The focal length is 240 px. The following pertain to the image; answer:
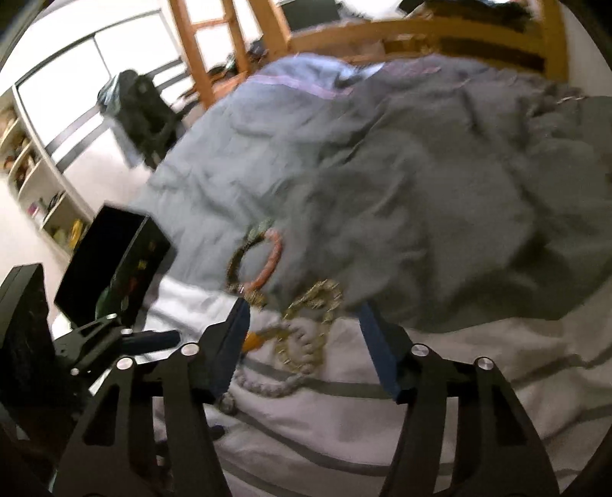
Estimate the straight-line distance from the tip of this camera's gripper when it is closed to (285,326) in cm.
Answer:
5.7

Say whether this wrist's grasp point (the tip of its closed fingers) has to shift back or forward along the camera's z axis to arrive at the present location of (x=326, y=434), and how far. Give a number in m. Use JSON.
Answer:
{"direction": "back", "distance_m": 0.023}

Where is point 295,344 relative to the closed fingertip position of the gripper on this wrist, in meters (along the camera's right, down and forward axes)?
(-0.009, 0.035, 0.036)

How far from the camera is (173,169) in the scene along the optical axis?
0.351 meters

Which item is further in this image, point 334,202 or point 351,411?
point 334,202

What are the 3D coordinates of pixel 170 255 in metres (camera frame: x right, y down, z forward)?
(-0.176, 0.011, 0.269)

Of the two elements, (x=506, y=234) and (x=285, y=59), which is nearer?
(x=506, y=234)

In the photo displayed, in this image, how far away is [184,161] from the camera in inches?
14.24

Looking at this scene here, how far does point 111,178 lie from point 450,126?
226.7 centimetres

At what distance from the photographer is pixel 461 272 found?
0.135 metres

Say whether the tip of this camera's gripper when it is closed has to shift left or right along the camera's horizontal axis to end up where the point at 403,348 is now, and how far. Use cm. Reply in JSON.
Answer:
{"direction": "right", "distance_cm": 3.5}

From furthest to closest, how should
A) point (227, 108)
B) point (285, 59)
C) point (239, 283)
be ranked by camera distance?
point (285, 59), point (227, 108), point (239, 283)

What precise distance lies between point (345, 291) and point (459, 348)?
0.093 m

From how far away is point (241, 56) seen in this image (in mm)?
669

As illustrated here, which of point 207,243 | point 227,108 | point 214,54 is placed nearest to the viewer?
point 207,243

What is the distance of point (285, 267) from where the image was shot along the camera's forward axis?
0.204 m

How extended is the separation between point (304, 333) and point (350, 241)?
84 mm

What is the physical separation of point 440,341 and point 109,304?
316 millimetres

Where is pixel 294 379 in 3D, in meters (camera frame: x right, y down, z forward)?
(-0.008, 0.093, 0.148)

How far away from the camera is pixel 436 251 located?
157mm

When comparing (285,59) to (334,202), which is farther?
(285,59)

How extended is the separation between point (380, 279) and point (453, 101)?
30.1 centimetres

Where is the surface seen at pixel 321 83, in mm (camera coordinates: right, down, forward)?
(37, -392, 467)

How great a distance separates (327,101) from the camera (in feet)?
1.386

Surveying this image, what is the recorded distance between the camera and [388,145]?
0.795 ft

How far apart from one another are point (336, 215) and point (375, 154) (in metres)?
0.098

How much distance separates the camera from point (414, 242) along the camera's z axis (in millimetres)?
167
